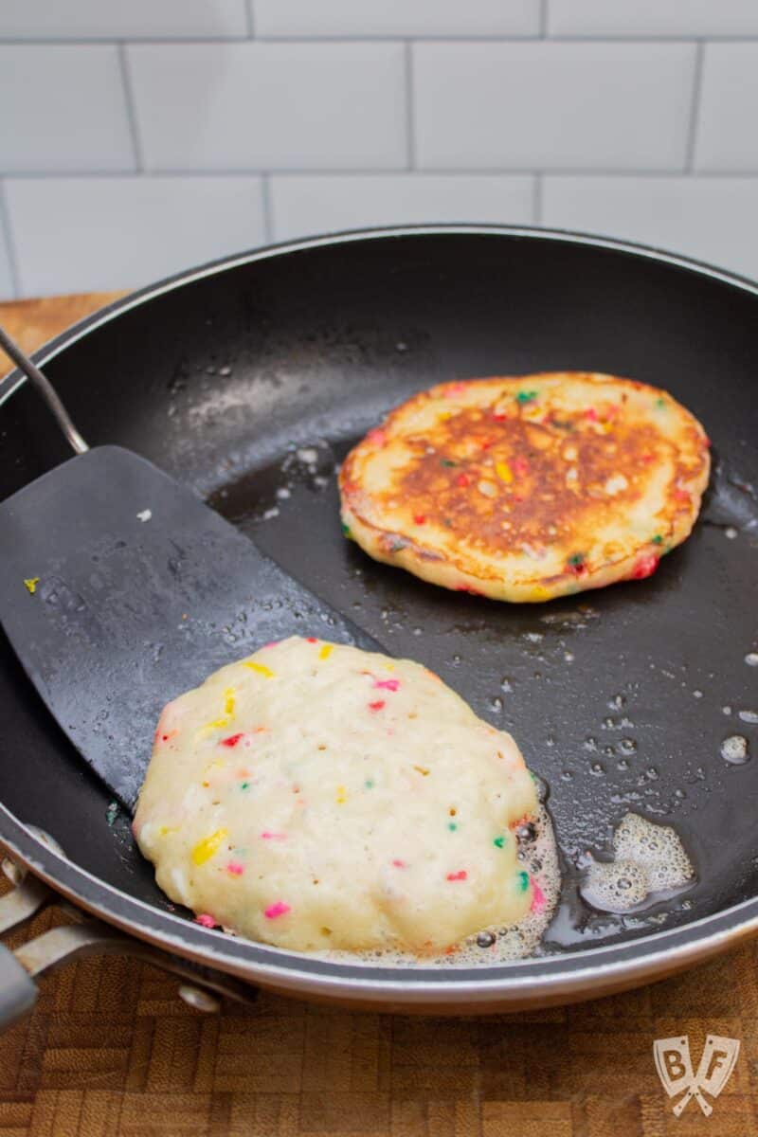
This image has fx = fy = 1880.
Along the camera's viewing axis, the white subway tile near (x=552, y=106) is 1033 mm out.
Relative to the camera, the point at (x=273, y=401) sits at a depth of 960 mm.
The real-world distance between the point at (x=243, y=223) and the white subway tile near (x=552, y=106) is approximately 193 mm.
